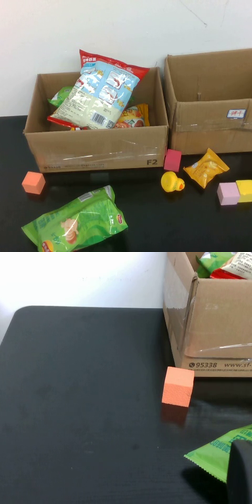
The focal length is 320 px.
**Question:** Is the spot at pixel (82, 291) further away from the camera than the spot at pixel (203, 371)? (yes/no)
**Answer:** Yes.

**Question:** Where along the depth axis is the spot at pixel (98, 315), counting from the camera? Tell me briefly.
**Answer:** Depth: 60.0 cm.

**Question:** Judging from the image, how far is the spot at pixel (98, 315) from the spot at pixel (247, 425)? Tell me briefly.
**Answer:** Best guess: 33.7 cm.

**Question:** please estimate depth for the spot at pixel (247, 425)
Tell me briefly.
**Answer:** The depth is 40.0 cm.

**Question:** Estimate depth: the spot at pixel (202, 493). Tell me briefly.
**Answer:** 32.8 cm from the camera.

**Question:** Depth estimate for the spot at pixel (64, 468), please. Tell me briefly.
**Answer:** It's roughly 34.6 cm from the lens.

**Question:** i need the depth for the spot at pixel (15, 439)
Tell me briefly.
**Answer:** Close to 37.4 cm.

